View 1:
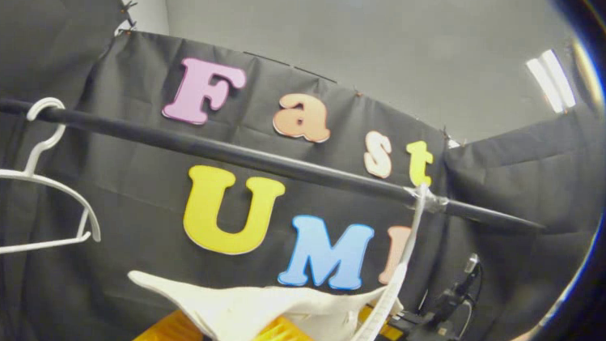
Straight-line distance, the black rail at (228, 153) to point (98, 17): 107.9 centimetres.
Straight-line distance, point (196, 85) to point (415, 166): 119.3 centimetres.
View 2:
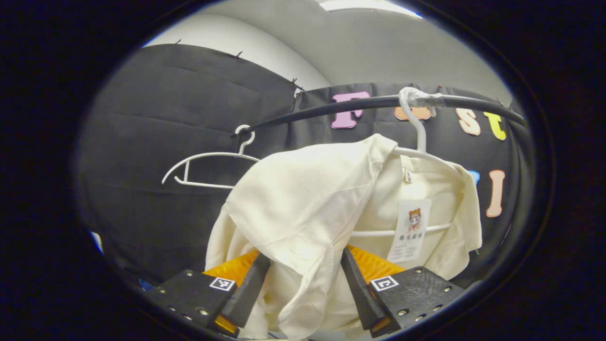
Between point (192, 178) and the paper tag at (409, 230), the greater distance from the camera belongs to point (192, 178).
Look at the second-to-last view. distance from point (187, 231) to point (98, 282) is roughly 38.7 centimetres
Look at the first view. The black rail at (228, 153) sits 19.7 centimetres from the camera.
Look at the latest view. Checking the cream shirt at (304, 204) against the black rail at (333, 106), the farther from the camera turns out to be the black rail.
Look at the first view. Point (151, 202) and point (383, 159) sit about 104.3 centimetres from each other.
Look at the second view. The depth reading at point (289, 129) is 121.3 centimetres.
